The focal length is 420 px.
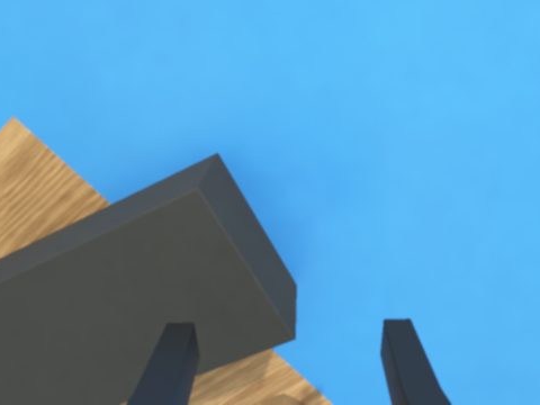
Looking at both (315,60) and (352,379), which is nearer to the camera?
(315,60)

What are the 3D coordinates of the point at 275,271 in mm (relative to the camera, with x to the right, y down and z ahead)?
(3, 31, 190)

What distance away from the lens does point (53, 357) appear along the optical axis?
0.625 ft

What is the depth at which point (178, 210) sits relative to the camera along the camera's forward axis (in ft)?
0.509

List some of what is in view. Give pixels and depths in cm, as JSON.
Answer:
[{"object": "box", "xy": [117, 297], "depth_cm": 17.4}]

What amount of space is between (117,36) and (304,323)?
0.533 feet

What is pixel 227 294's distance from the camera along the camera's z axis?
170 millimetres

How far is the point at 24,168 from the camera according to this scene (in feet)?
0.647

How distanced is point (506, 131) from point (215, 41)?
0.420ft

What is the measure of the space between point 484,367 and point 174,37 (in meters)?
0.234

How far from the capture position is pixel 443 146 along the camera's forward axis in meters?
0.178

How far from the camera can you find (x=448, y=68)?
0.165m

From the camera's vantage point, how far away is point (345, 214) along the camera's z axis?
196 mm

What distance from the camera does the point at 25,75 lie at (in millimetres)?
180

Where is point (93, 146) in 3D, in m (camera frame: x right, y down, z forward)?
(-0.077, -0.025, 0.191)

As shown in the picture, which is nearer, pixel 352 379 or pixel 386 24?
pixel 386 24

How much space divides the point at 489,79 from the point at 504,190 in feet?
0.171
